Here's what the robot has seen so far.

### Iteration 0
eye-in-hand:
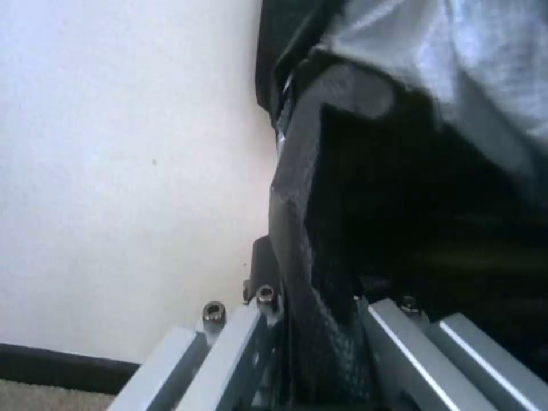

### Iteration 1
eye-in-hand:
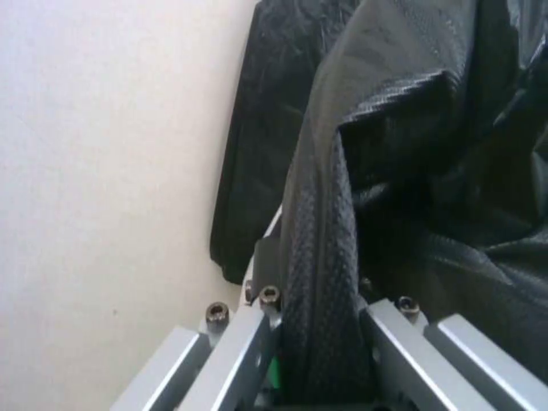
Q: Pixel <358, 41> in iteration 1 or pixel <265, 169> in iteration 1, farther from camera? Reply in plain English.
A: It would be pixel <265, 169> in iteration 1.
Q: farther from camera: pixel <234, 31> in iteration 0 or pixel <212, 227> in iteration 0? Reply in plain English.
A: Pixel <212, 227> in iteration 0, by depth.
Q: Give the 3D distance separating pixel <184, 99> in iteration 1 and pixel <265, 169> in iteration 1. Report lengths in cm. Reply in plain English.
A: They're about 10.5 cm apart.
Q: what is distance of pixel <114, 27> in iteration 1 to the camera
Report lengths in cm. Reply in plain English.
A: Estimated at 27.2 cm.
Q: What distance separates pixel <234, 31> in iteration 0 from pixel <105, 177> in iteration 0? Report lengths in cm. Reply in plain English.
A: ~20.4 cm
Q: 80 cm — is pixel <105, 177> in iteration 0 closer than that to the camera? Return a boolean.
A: True
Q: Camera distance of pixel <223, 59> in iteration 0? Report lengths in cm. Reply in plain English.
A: I'd say 29.9 cm.
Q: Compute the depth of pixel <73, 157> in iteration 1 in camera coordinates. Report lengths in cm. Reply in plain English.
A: Estimated at 29.7 cm.
